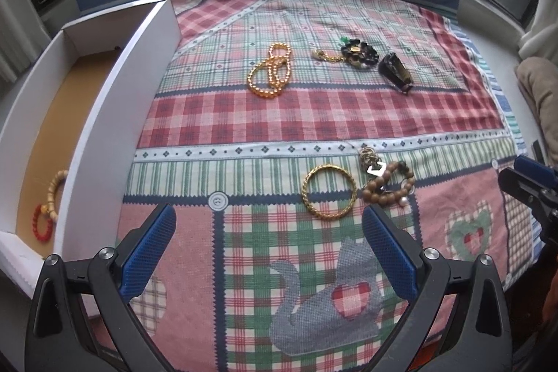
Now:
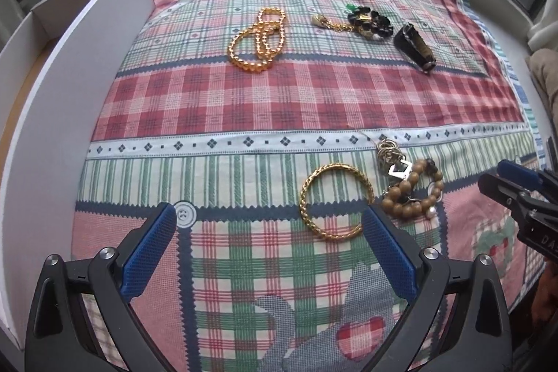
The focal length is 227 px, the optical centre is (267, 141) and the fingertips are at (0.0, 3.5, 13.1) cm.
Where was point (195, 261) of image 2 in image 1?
[226, 235]
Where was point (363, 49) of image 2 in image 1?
[352, 76]
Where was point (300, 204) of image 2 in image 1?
[302, 192]
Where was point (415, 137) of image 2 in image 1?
[390, 145]
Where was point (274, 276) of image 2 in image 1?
[284, 245]
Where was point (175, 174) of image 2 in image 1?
[211, 172]
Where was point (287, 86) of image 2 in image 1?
[292, 109]
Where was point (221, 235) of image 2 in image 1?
[246, 214]
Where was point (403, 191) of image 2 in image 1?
[378, 184]
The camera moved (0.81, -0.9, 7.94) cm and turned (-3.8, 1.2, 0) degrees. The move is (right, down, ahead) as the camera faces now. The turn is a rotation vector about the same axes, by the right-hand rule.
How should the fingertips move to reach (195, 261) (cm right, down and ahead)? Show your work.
Same point in image 1: (226, 235)
Lens distortion: too large to triangulate
Depth ≈ 15.7 cm
Right of the camera ≈ -5.8 cm
Down from the camera ≈ 9.7 cm
Offset = (right, down, depth) - fingertips = (-5.8, 9.7, 15.7) - (0.0, 3.5, 13.1) = (-5.8, 6.2, 2.6) cm
If I closed now, would that point be between the fingertips? no
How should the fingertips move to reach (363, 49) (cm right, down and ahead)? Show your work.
Same point in image 1: (352, 76)
Lens distortion: too large to triangulate
Depth ≈ 25.0 cm
Right of the camera ≈ 12.1 cm
Down from the camera ≈ -11.6 cm
Offset = (right, down, depth) - fingertips = (12.1, -11.6, 25.0) - (0.0, 3.5, 13.1) = (12.1, -15.1, 11.9) cm
If I closed now, would that point be between the fingertips? no
